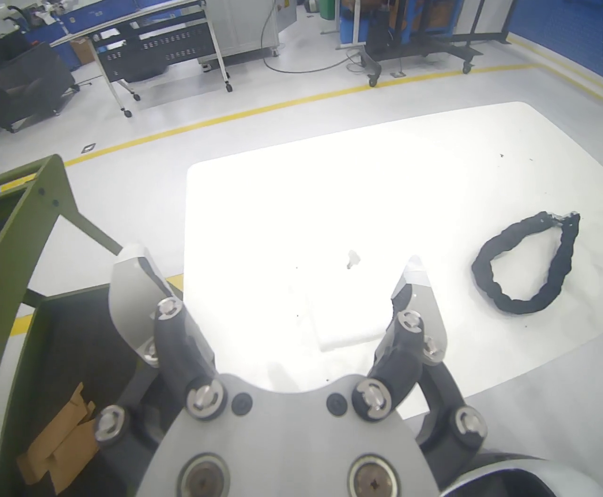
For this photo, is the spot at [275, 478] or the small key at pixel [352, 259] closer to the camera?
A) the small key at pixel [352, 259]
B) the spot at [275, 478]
B

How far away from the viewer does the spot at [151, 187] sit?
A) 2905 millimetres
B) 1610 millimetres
B

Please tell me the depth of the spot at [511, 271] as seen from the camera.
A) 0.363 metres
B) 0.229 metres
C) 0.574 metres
A

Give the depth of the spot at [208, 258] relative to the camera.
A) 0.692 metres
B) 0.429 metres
B

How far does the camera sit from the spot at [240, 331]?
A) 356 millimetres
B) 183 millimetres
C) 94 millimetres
A

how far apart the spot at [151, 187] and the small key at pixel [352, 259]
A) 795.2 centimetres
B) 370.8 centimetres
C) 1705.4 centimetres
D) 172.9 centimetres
D

